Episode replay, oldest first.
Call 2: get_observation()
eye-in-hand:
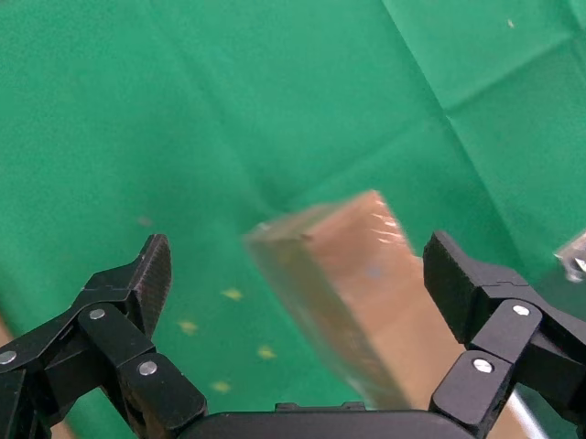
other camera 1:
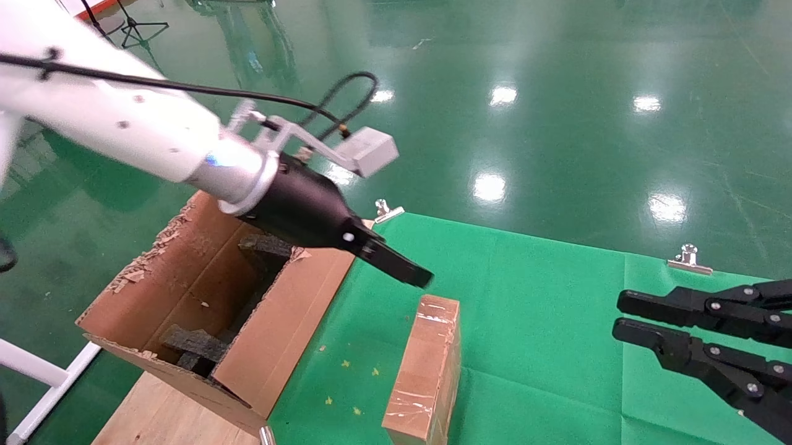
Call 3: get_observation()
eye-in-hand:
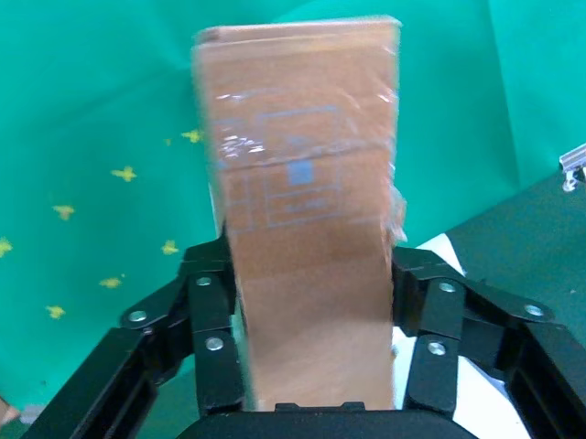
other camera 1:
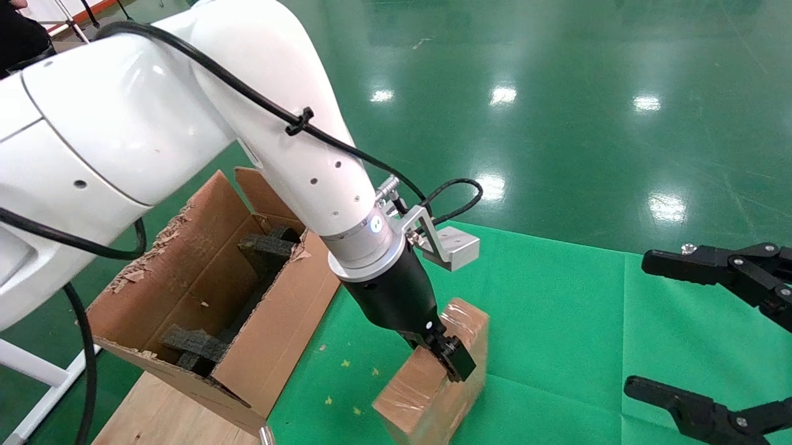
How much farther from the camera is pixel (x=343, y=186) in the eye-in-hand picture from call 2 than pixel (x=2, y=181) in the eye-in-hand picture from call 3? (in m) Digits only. 0.193
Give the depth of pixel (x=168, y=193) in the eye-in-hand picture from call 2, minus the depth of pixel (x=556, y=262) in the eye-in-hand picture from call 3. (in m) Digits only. -0.135
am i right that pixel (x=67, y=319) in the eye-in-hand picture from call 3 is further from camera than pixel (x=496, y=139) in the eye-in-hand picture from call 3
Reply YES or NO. NO.
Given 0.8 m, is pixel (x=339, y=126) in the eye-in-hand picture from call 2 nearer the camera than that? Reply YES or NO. YES.
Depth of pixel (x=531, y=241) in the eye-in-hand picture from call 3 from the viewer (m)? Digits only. 0.530
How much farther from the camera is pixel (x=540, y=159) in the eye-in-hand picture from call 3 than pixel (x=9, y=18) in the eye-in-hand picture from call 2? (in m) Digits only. 0.092
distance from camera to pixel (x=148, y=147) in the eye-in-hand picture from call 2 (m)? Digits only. 0.418
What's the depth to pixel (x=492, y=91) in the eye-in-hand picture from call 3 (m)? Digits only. 0.409
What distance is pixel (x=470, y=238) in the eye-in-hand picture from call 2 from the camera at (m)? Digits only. 0.561
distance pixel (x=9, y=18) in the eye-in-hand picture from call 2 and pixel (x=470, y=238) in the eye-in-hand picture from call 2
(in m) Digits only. 0.595
